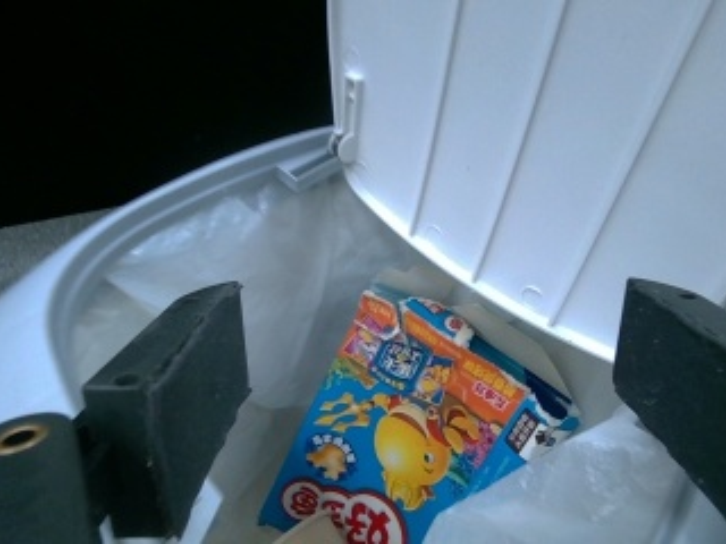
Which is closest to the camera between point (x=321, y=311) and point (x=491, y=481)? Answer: point (x=491, y=481)
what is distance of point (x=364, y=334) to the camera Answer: 252 mm
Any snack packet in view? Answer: yes
